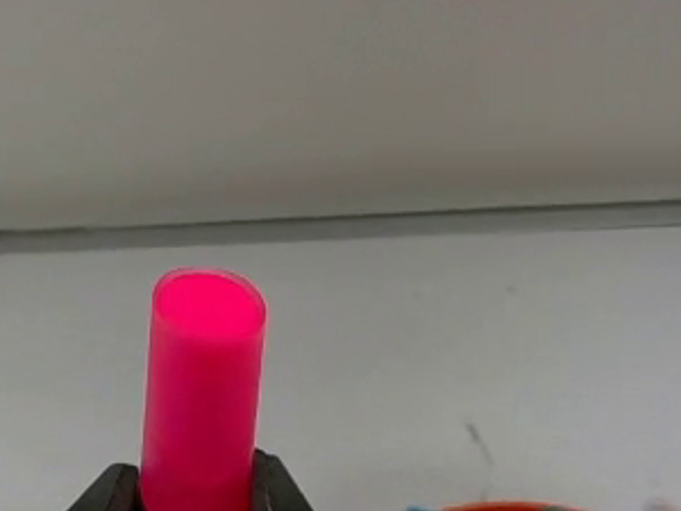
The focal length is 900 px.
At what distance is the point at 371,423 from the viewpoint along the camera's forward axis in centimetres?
41.5

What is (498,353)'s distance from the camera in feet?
1.420

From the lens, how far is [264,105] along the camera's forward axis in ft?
1.484

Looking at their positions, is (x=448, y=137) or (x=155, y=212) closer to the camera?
(x=448, y=137)

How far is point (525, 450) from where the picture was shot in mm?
399

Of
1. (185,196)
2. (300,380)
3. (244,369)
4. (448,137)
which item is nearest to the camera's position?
(244,369)

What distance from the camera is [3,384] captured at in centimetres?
44.8

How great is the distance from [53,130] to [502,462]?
28.1 cm

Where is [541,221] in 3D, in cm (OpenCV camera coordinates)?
(10.2, -1.6, 48.3)

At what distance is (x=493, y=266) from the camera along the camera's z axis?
46.6cm

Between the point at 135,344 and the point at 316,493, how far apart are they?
13.0 cm

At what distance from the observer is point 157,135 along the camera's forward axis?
18.48 inches

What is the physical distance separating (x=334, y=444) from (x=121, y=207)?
19.8cm

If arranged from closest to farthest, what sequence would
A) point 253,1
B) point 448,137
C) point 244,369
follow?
1. point 244,369
2. point 253,1
3. point 448,137

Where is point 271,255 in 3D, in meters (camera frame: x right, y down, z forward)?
(-0.038, 0.000, 0.485)

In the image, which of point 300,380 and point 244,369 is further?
point 300,380

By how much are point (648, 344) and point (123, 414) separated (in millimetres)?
250

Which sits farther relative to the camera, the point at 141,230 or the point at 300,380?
the point at 141,230

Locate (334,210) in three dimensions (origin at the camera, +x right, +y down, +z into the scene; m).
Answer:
(-0.004, -0.025, 0.511)

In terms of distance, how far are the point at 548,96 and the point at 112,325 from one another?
24.3cm

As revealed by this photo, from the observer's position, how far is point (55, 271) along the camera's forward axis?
0.495m

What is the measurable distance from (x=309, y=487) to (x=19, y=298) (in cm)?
20.4

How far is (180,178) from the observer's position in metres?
0.495
